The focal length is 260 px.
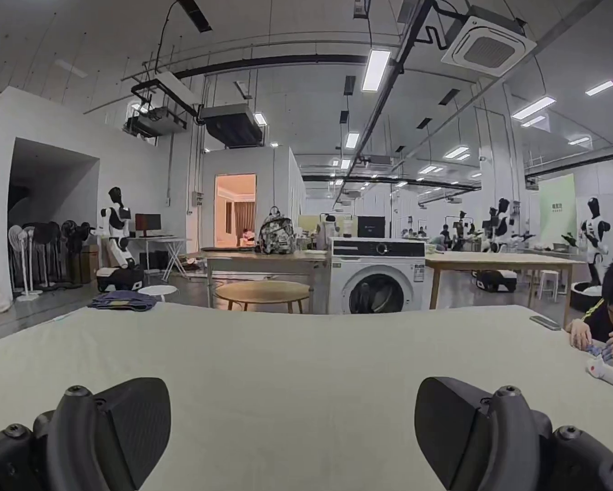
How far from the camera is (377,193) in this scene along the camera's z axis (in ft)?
26.649

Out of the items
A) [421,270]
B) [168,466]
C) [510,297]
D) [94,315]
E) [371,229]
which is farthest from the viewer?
[371,229]

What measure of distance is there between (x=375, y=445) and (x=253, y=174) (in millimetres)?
6708

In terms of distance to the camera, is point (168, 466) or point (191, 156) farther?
point (191, 156)

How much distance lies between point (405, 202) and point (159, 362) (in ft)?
27.542

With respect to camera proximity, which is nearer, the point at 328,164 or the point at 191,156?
the point at 191,156

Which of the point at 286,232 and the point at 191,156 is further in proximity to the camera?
the point at 191,156

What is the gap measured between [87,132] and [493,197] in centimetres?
907.8

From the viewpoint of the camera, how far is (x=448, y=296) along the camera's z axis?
3697 mm

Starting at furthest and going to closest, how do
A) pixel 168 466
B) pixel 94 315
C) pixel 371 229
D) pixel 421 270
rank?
pixel 371 229 > pixel 421 270 > pixel 94 315 > pixel 168 466

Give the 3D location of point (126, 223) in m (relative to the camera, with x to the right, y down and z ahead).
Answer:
(-2.745, -0.363, 3.321)

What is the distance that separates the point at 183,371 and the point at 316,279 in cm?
127.6

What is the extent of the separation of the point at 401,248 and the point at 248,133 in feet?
17.297

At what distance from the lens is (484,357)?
0.576 meters

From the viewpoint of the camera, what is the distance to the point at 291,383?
0.510 metres

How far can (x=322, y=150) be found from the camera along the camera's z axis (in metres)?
8.361

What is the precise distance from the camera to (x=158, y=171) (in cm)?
567.8

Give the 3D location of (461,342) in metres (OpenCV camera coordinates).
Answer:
(0.499, 0.299, 0.694)

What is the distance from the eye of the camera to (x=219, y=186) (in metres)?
6.906

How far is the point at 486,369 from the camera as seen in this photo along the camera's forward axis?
0.514 m

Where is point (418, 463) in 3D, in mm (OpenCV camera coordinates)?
(174, 320, 270)

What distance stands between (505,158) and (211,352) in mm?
7635

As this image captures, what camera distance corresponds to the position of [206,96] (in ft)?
18.670
